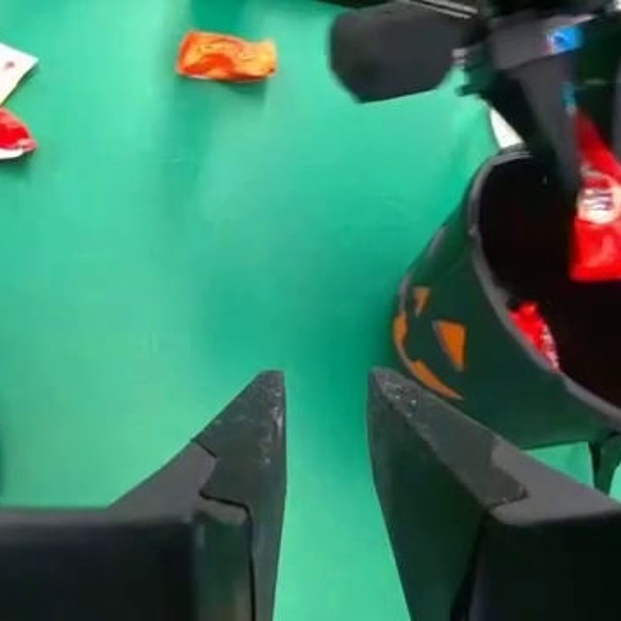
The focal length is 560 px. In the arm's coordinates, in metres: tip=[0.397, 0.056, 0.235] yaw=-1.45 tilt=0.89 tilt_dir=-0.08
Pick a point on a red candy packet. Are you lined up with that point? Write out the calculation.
Red candy packet: pixel (618, 250)
Where the gripper would land if lowered straight down: (183, 540)
Gap right in the image ≈ 0.153 m
Gap up in the image ≈ 0.098 m
Image right, in the arm's axes = (cos(yaw), sin(yaw)) = (cos(-1.45), sin(-1.45)) = (0.121, -0.993)
Image up, in the arm's axes = (-sin(yaw), cos(yaw)) = (0.993, 0.121)
Move = gap right × image right + gap up × image up = 0.153 × (0.121, -0.993) + 0.098 × (0.993, 0.121) = (0.116, -0.140) m
New position = tip + move = (0.397, 0.056) + (0.116, -0.140) = (0.513, -0.084) m
Length of the move = √(0.116² + (-0.140)²) = 0.182 m
Lined up (within 0.02 m)? 0.182 ≥ 0.02, so no
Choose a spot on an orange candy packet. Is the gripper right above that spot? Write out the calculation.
Orange candy packet: pixel (219, 57)
Where the gripper would land if lowered straight down: (183, 540)
Gap right in the image ≈ -0.003 m
Gap up in the image ≈ 0.364 m
Image right, in the arm's axes = (cos(yaw), sin(yaw)) = (cos(-1.45), sin(-1.45)) = (0.121, -0.993)
Image up, in the arm's axes = (-sin(yaw), cos(yaw)) = (0.993, 0.121)
Move = gap right × image right + gap up × image up = -0.003 × (0.121, -0.993) + 0.364 × (0.993, 0.121) = (0.361, 0.047) m
New position = tip + move = (0.397, 0.056) + (0.361, 0.047) = (0.758, 0.103) m
Length of the move = √(0.361² + 0.047²) = 0.364 m
Lined up (within 0.02 m)? 0.364 ≥ 0.02, so no
